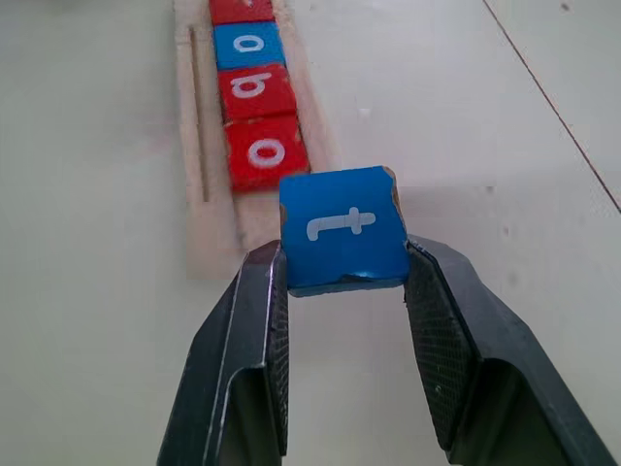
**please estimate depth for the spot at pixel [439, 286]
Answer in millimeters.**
Maybe 71 mm.

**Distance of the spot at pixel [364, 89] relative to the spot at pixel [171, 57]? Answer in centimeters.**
It's about 10.4 cm.

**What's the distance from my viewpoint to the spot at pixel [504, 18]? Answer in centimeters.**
Looks like 23.6 cm.

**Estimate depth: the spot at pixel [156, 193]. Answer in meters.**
0.163 m from the camera.

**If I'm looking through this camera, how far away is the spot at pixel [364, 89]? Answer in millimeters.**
201 mm from the camera.

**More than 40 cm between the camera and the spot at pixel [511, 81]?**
No

